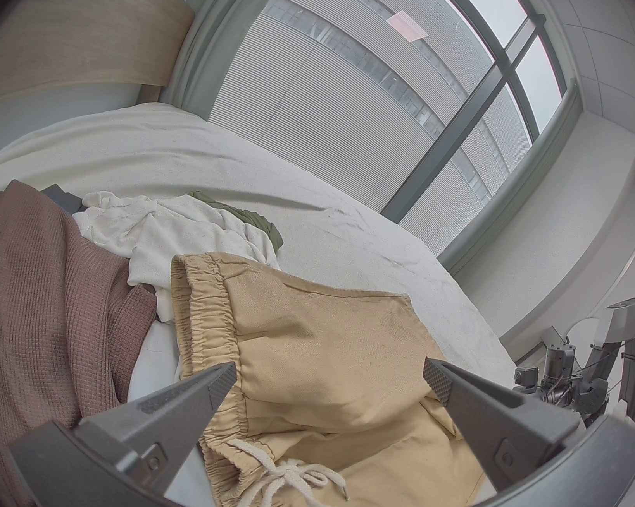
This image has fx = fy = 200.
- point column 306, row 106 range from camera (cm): 97.6
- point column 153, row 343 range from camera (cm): 11.5
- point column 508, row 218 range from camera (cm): 142.3
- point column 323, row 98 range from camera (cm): 96.5
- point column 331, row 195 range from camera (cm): 88.7
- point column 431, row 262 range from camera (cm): 109.7
